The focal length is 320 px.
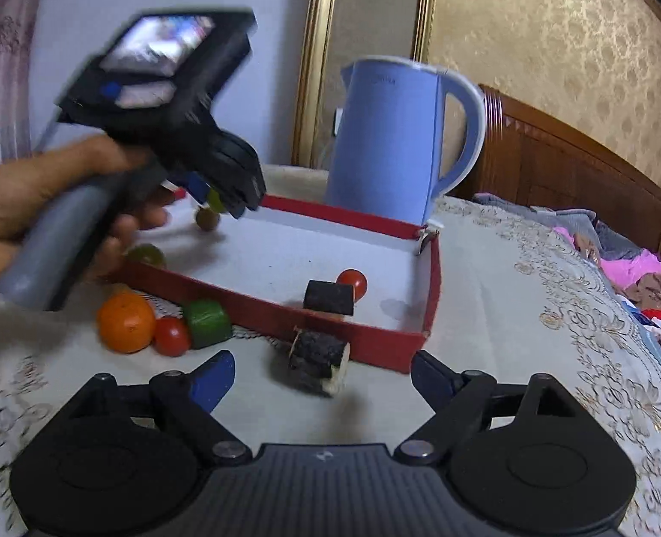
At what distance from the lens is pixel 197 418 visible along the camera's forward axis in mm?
64

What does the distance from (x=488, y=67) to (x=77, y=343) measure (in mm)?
1372

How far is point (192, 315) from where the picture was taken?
0.626 feet

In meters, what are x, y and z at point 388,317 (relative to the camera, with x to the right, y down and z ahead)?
(0.048, 0.040, 0.257)

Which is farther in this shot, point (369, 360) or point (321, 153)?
point (321, 153)

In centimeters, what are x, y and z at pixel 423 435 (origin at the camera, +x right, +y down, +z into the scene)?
(2.0, 3.6, 6.0)

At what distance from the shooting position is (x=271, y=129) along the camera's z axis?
104.8 cm

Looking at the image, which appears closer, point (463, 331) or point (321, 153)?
point (463, 331)

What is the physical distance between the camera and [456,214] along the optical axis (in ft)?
1.765

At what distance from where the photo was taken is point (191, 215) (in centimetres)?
38.5

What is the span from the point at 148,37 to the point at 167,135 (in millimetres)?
65

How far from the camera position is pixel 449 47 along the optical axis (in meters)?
0.900

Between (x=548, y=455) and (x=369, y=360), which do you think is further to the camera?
(x=369, y=360)

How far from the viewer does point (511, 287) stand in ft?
1.082

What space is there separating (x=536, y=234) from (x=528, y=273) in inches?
9.22

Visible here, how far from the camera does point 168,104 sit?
113 mm

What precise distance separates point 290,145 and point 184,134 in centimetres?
101.8
